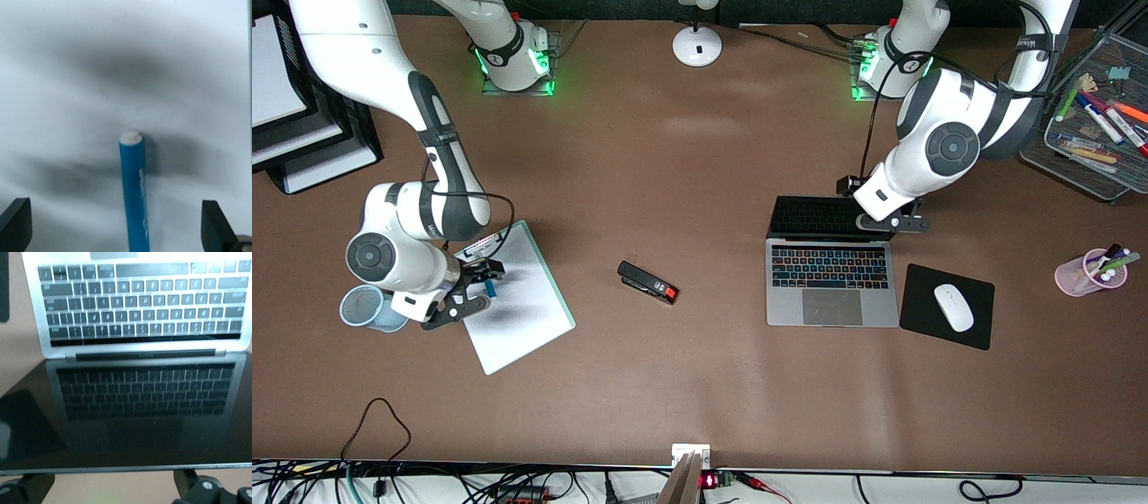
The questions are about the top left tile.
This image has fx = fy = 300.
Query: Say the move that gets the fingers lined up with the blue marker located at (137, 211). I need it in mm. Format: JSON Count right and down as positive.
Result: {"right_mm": 10, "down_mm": 23}
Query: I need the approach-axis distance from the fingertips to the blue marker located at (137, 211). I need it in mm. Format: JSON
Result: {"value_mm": 42}
